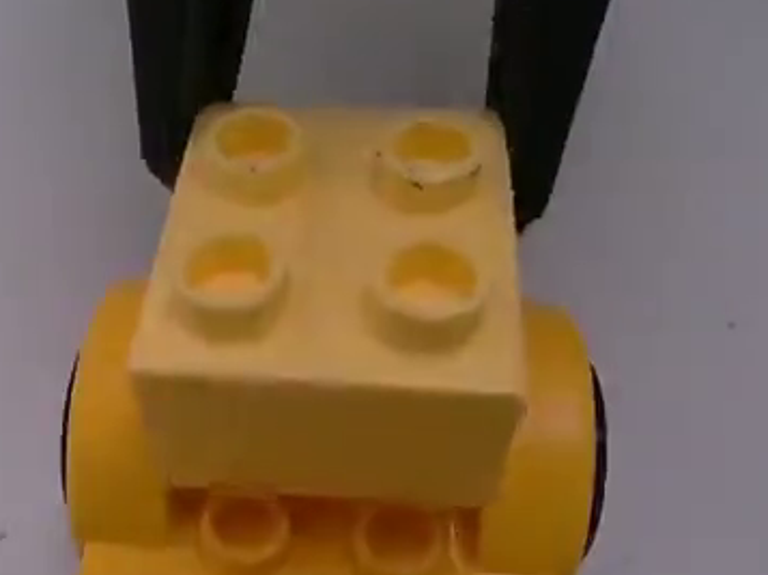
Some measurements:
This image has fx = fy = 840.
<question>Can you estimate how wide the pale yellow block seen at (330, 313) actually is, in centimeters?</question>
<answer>About 3.3 centimeters.</answer>
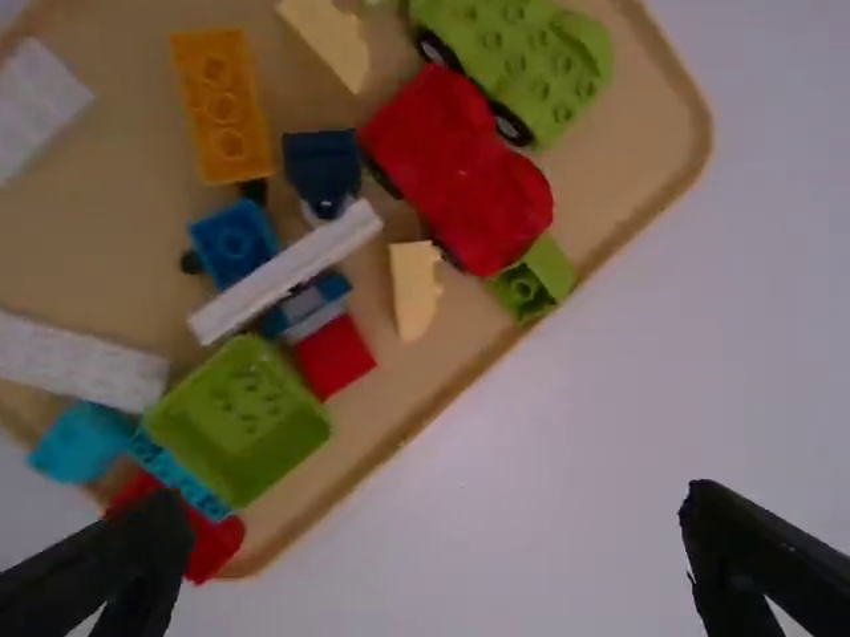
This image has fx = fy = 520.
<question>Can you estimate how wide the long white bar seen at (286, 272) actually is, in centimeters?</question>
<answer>About 1.7 centimeters.</answer>
